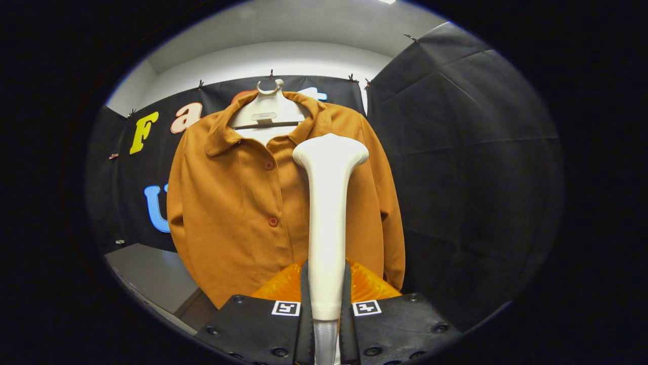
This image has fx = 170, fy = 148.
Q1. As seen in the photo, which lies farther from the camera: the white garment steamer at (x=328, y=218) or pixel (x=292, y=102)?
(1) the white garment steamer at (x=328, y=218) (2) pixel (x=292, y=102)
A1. 2

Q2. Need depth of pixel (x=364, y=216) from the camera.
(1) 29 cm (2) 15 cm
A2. 1

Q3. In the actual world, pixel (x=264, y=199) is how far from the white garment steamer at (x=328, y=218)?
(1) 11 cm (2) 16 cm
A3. 2

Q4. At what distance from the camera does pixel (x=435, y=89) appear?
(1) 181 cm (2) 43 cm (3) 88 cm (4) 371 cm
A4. 2

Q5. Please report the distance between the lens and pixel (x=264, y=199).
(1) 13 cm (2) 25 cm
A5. 2

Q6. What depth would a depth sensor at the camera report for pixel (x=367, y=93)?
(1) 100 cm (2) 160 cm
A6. 1

